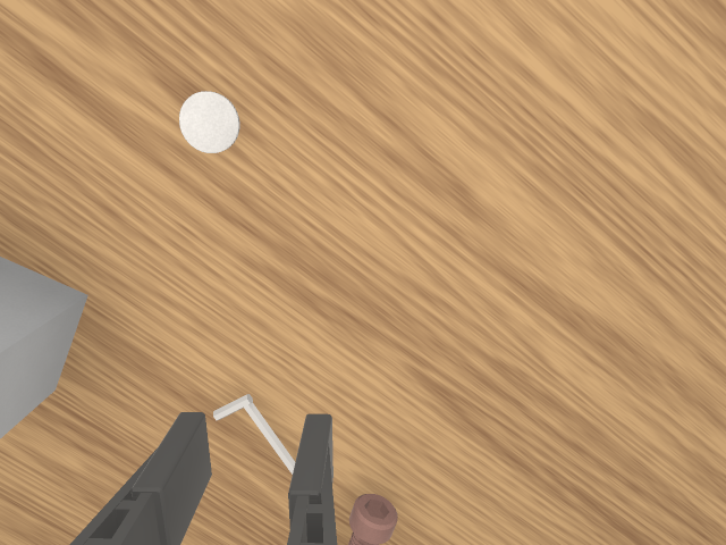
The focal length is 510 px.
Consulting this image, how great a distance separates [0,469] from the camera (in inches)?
8.44

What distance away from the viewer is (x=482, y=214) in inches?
6.96

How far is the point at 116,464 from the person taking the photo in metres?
0.212

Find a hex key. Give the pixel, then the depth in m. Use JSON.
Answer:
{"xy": [260, 424], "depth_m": 0.200}

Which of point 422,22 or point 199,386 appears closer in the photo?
point 422,22

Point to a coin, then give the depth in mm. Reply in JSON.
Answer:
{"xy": [209, 122], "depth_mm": 167}

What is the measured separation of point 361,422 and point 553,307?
8.7 centimetres

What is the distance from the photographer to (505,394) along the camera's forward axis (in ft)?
0.652

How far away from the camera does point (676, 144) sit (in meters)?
0.168

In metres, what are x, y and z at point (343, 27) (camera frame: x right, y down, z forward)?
(-0.006, -0.077, 0.159)

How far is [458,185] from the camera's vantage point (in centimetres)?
17.4

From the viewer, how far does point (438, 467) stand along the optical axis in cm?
21.0

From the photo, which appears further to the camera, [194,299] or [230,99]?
[194,299]

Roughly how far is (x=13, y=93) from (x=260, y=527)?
0.192 m

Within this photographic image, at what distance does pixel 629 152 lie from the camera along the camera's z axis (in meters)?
0.169

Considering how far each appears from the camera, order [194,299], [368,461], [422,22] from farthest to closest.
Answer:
[368,461]
[194,299]
[422,22]

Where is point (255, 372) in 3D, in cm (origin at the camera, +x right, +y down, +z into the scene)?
(-4.2, 3.9, 19.8)

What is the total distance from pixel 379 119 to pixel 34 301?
0.429ft

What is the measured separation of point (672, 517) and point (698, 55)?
0.601 feet
